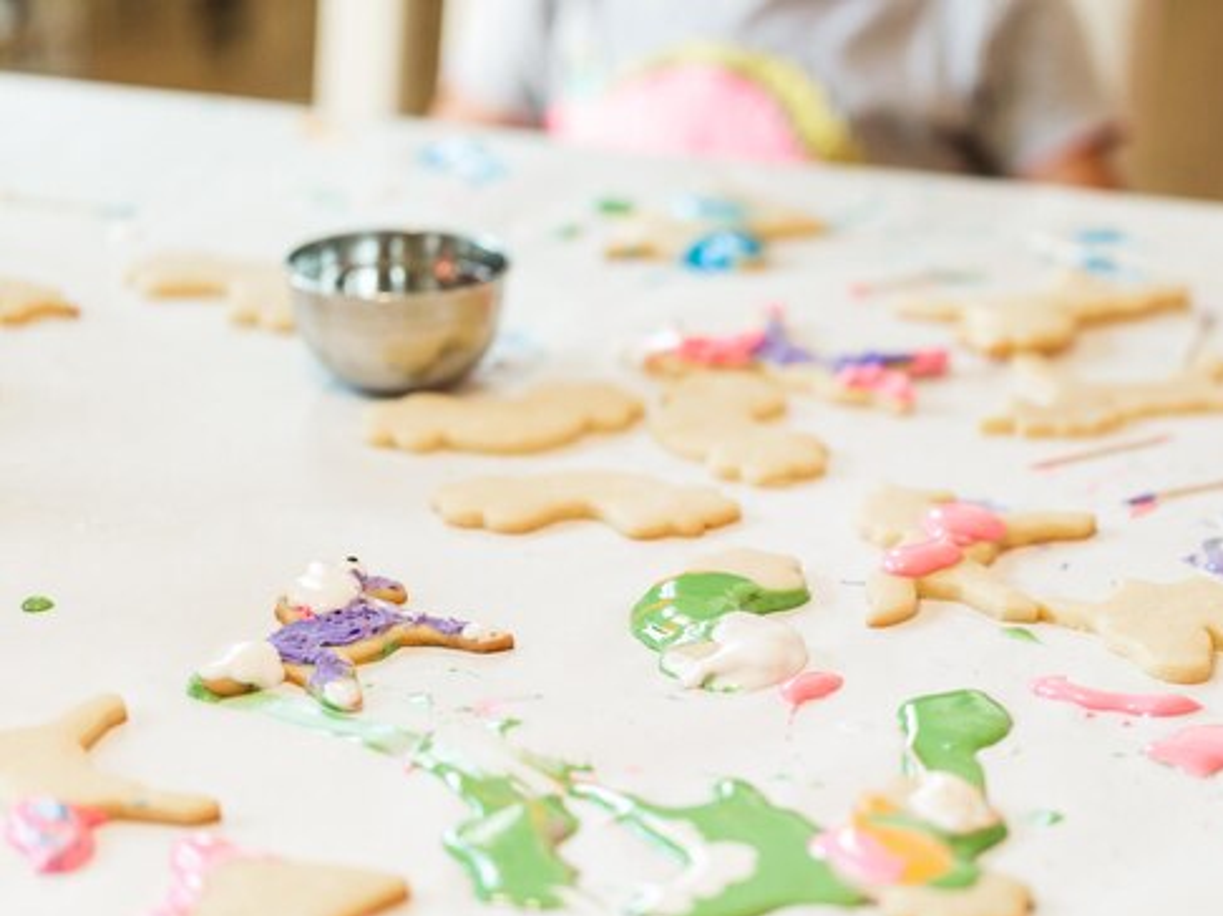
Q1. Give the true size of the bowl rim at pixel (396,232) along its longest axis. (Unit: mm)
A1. My estimate is 78mm.

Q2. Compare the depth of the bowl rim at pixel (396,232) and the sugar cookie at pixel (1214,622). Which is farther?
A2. The bowl rim, by depth.

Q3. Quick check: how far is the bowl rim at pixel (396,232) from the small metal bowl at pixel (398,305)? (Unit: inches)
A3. The distance is about 3.5in.

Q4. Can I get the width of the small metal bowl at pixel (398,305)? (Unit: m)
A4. About 0.071m across.

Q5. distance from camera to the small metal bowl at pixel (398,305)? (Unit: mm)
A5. Estimated at 1051mm.

